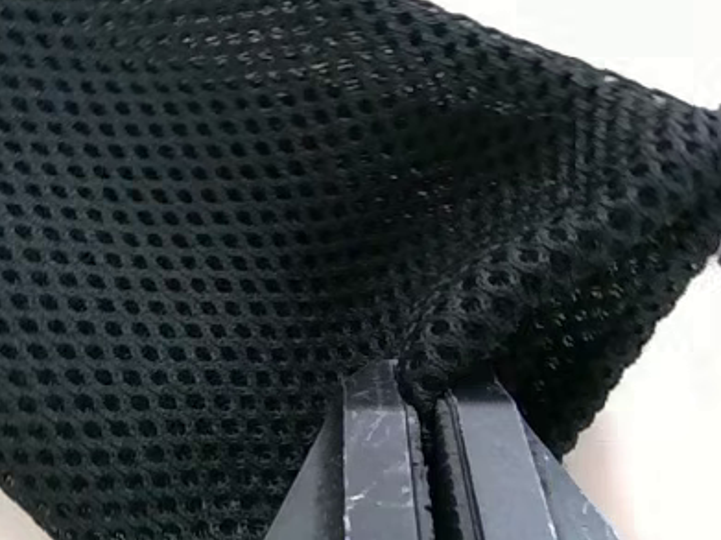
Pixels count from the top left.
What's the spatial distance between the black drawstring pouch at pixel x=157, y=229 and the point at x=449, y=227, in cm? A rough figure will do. Approx. 4 centimeters
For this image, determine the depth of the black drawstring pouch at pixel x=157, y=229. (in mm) Approx. 111 millimeters
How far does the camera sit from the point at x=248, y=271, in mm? Approx. 111 millimeters
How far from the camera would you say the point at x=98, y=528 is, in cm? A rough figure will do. Approx. 9 centimeters
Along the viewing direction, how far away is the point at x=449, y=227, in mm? Approx. 104 millimeters
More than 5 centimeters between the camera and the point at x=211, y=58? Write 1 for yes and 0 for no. 1
